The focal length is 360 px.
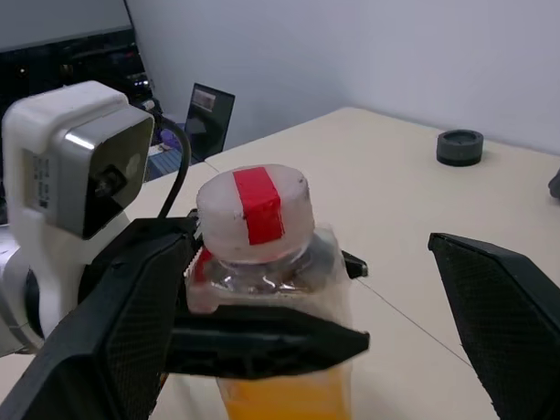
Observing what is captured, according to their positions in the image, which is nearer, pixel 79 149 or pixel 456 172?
pixel 79 149

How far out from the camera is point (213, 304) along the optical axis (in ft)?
0.396

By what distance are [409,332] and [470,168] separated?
0.356m

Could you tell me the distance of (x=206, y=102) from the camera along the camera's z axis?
3.091 feet

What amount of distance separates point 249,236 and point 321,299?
0.108 ft

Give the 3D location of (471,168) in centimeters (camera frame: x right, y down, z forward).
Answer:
(29.9, -6.5, 56.1)

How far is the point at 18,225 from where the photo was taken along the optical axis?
4.57 inches

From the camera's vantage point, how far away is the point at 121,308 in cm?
6.3

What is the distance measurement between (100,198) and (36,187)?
0.019m

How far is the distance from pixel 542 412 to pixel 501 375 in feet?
0.036

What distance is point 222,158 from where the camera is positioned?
72.5 centimetres

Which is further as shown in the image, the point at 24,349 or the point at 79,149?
the point at 24,349

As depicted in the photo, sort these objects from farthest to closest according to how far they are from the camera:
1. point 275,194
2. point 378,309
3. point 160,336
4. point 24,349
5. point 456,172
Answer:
1. point 456,172
2. point 378,309
3. point 24,349
4. point 275,194
5. point 160,336

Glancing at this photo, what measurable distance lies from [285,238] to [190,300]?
41mm

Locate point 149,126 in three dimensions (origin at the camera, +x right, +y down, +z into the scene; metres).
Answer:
(-0.048, -0.031, 0.131)

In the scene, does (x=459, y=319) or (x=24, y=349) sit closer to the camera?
(x=459, y=319)

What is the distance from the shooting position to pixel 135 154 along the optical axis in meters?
0.131

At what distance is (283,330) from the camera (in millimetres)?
109

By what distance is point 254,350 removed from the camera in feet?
0.359

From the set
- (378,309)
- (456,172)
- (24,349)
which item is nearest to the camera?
(24,349)

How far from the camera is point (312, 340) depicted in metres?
0.108

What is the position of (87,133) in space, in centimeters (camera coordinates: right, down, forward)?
(-5.9, -2.3, 10.8)

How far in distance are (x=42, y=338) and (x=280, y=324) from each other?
10.5 centimetres
